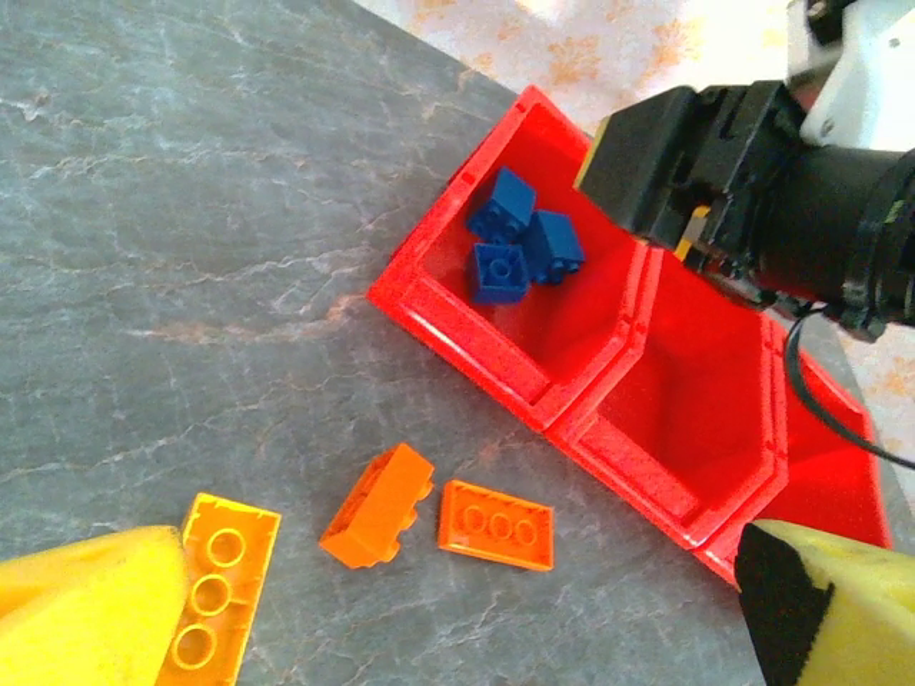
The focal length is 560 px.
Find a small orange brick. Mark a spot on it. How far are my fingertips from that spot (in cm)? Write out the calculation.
Where the fingertips would meet: at (457, 552), depth ≈ 9.4 cm
Small orange brick: at (491, 525), depth ≈ 27.9 cm
Forward = object depth − fingertip depth = 27.9 − 9.4 = 18.5 cm
Right of the fingertips ≈ 1.9 cm
Down from the fingertips ≈ 5.5 cm
Distance = √(forward² + right² + down²) = √(18.5² + 1.9² + 5.5²) = 19.4 cm
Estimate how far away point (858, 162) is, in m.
0.19
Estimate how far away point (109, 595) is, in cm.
8.1
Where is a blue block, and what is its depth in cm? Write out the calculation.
Pixel: (503, 217)
Edge pixels: (488, 199), (528, 224)
Size in the image = √((528 − 488)² + (224 − 199)²) = 47 px
Actual size ≈ 3.1 cm
Distance from the camera = focal length × actual size / size in the image = 560 × 3.1 / 47 = 36.9 cm
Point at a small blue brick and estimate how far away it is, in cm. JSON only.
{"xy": [554, 253], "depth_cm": 37.0}
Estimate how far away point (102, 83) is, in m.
0.28
